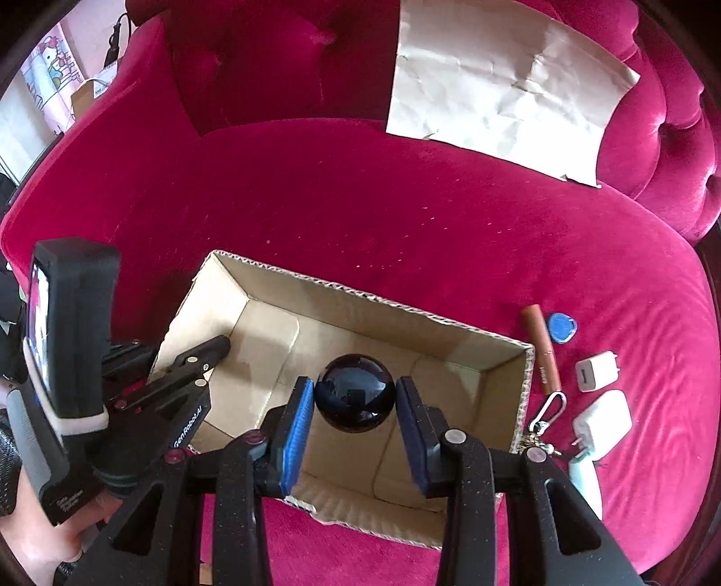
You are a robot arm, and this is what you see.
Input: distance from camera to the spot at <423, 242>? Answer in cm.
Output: 23.2
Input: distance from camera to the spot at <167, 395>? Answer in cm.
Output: 12.3
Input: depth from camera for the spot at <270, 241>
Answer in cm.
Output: 24.4
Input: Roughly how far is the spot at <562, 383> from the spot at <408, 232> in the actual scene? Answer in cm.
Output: 19.1
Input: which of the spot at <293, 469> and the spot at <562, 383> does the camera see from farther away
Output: spot at <562, 383>
